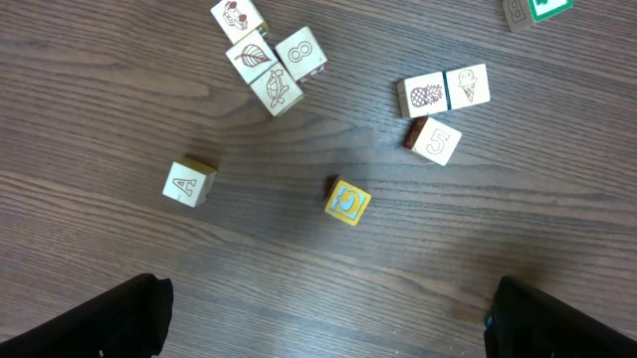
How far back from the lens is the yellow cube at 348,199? 26.5 cm
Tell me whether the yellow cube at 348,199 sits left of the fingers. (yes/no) No
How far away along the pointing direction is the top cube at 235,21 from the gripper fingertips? 20.0 cm
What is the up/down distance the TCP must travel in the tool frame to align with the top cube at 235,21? 7.3 cm up
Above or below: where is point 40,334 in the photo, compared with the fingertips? Below
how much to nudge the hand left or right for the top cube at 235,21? 6.3 cm left
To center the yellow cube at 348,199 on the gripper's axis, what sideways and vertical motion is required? 2.4 cm right, then 5.8 cm down
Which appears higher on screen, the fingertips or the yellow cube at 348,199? The yellow cube at 348,199
